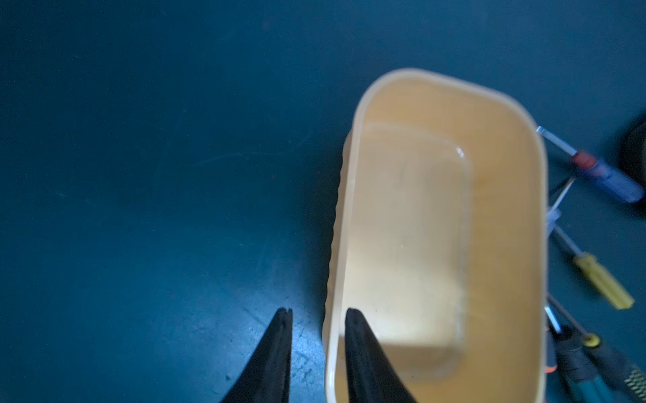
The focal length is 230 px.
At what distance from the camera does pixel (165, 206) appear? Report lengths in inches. 7.2in.
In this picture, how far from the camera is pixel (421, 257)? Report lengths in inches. 8.6in.
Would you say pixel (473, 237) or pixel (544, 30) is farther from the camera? Pixel (544, 30).
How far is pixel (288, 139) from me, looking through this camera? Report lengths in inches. 8.2in.
